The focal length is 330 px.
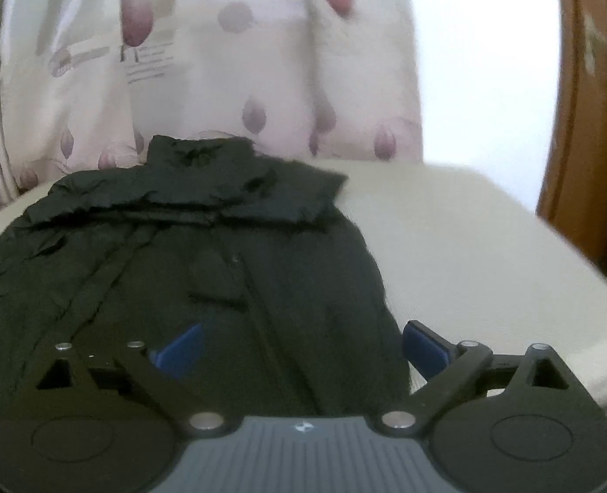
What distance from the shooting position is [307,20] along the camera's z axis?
1.806ft

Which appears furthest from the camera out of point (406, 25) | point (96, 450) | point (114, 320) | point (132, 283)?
point (406, 25)

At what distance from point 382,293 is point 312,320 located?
0.071m

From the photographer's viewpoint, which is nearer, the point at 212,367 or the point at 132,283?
the point at 212,367

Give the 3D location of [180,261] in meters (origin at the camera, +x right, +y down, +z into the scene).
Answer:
(-0.128, 0.015, 0.320)

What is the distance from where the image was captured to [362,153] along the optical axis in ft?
2.311

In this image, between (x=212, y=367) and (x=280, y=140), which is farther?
(x=280, y=140)

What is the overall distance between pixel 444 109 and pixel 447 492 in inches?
30.55

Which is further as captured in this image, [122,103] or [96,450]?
[122,103]

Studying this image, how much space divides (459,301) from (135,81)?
719mm

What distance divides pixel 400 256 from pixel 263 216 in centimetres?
17.0

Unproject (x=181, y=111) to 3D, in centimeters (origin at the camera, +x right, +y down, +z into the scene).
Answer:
(-27.2, -30.2, 64.7)

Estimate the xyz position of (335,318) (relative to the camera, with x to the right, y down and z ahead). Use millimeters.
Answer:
(24, 56, 245)

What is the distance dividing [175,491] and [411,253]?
373 mm

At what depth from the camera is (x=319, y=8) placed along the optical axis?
51.1 cm

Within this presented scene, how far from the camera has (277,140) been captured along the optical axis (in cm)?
70.4

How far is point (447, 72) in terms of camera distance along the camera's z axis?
1.991ft

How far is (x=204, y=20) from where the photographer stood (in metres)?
0.536

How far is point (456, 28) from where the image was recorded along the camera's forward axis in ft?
1.800

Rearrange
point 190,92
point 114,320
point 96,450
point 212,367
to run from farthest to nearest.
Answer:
point 190,92 > point 114,320 > point 212,367 > point 96,450

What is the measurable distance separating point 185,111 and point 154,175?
0.952ft

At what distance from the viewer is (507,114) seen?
25.49 inches

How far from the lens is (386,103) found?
0.637 metres
